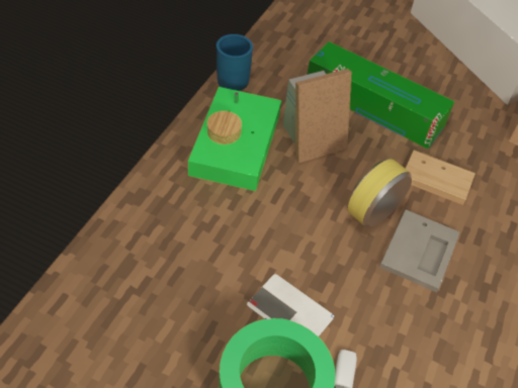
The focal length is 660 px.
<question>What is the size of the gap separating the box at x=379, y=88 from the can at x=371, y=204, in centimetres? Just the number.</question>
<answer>10.2</answer>
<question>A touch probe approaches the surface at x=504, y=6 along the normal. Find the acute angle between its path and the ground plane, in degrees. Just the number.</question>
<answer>90</answer>
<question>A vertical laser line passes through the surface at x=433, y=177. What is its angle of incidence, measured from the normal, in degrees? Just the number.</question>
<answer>0</answer>
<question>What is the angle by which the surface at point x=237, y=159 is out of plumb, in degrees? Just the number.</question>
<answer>90</answer>
